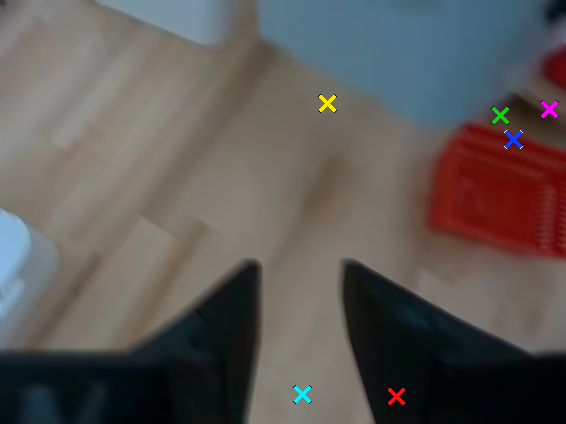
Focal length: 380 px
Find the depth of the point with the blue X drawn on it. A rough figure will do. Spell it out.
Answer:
Three hundred eighty-nine millimetres.
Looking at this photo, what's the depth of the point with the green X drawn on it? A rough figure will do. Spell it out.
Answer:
Four hundred sixty-two millimetres.
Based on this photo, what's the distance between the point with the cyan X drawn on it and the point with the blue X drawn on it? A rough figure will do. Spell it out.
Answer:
Three hundred twenty-six millimetres.
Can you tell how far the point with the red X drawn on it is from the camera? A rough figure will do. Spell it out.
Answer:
Seventy-three millimetres.
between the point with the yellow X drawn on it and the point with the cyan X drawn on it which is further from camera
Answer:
The point with the yellow X drawn on it.
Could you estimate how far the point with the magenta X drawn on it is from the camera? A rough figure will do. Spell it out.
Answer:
Four hundred twenty-seven millimetres.
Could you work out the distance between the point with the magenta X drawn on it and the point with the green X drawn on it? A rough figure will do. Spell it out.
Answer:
Forty-eight millimetres.
